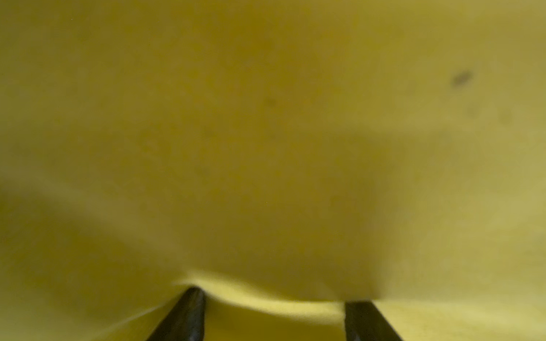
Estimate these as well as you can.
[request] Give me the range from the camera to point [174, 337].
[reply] 0.07 m.
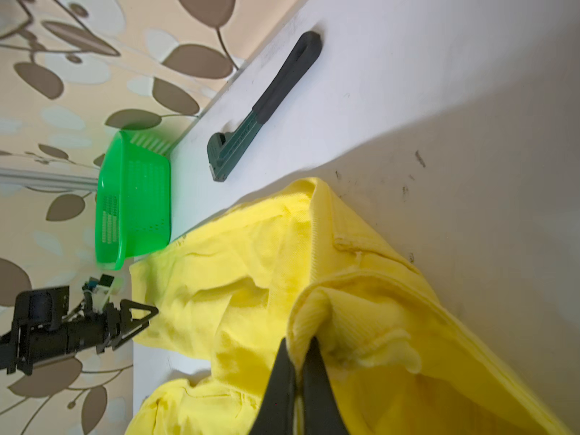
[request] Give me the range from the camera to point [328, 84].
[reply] 0.23 m.
